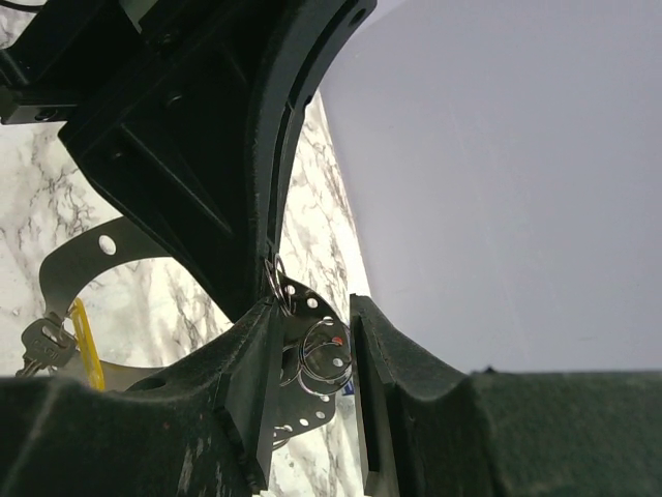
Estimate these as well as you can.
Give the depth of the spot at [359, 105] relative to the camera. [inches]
32.1 inches or so.

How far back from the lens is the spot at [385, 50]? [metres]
Depth: 0.783 metres.

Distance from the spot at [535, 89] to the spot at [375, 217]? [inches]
~13.3 inches

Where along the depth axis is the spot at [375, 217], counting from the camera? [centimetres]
78.3 centimetres or so.

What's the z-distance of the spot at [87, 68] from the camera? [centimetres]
11.4 centimetres from the camera.

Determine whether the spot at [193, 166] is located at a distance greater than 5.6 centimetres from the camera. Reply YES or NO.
YES.

